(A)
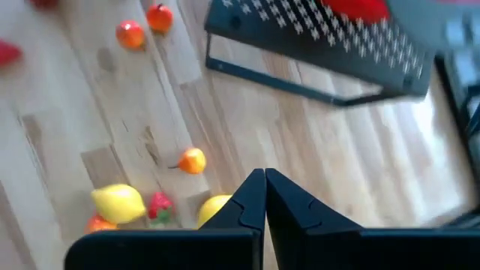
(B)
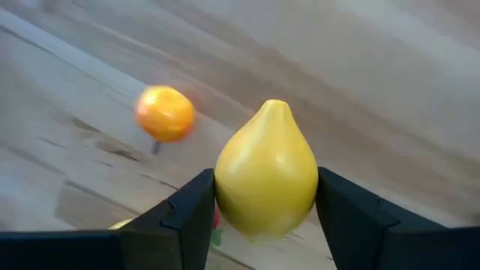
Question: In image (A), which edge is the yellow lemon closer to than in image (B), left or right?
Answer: left

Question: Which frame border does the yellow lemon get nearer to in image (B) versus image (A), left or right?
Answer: right

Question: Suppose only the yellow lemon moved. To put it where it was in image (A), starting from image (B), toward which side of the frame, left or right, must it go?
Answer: left

